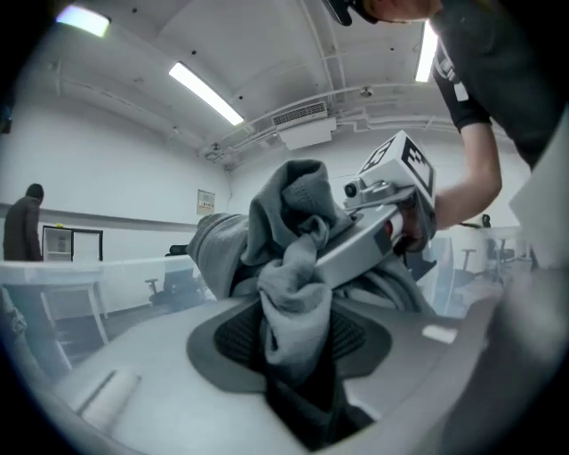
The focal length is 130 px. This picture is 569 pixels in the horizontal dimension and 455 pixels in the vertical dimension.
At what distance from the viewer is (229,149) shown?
99.20 inches

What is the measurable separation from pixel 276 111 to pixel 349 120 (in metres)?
1.18

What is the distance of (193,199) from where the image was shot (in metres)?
2.37

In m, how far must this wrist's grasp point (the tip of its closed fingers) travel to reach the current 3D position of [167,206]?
2.82

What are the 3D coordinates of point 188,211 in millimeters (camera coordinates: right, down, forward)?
(-1959, -336, 2275)

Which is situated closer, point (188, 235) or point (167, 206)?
point (167, 206)

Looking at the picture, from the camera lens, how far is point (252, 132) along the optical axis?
227.4 centimetres

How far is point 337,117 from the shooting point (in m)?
1.75

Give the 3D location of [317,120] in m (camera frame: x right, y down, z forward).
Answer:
(0.467, -1.717, 1.767)

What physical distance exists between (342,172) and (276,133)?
1.48 meters

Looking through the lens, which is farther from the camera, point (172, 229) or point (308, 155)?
point (308, 155)

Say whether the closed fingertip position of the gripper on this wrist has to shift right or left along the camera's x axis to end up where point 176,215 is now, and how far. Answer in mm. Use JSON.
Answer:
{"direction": "left", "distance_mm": 2064}

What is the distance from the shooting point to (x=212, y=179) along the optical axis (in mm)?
2820

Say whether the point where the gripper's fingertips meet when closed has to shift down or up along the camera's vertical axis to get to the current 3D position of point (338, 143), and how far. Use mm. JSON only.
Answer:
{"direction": "up", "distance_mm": 1754}

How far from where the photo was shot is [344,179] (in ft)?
7.45

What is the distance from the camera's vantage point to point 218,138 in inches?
90.96

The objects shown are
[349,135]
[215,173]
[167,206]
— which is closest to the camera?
[167,206]

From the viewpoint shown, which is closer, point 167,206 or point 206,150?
point 167,206

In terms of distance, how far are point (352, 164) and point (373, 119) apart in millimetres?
875

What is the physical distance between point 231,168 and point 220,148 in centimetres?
106.4

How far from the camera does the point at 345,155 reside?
89.74 inches

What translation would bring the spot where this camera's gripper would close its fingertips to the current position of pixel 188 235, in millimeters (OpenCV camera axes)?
(-1989, 85, 2172)

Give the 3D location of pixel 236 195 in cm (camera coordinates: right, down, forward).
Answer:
(-130.0, -80.0, 315.0)

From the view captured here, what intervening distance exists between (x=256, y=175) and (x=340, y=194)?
1.91 metres

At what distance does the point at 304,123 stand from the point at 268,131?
789 millimetres

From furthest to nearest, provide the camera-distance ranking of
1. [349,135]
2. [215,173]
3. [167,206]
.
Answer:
1. [215,173]
2. [349,135]
3. [167,206]

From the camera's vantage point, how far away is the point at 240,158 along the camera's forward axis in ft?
10.09
